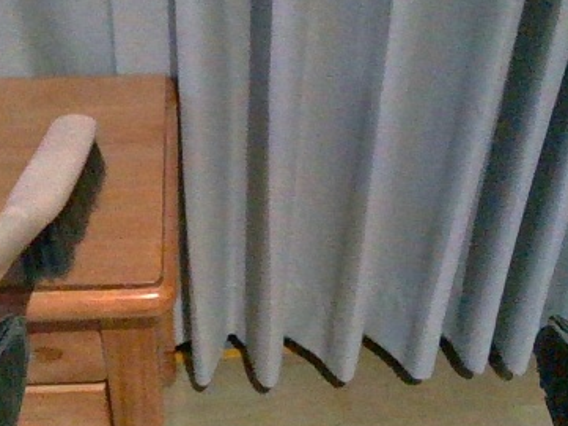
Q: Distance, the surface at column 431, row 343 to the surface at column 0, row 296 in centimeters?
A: roughly 76.6 cm
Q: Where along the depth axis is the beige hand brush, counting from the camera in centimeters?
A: roughly 33.9 cm
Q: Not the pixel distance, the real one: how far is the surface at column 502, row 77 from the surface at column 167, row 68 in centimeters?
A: roughly 40.7 cm
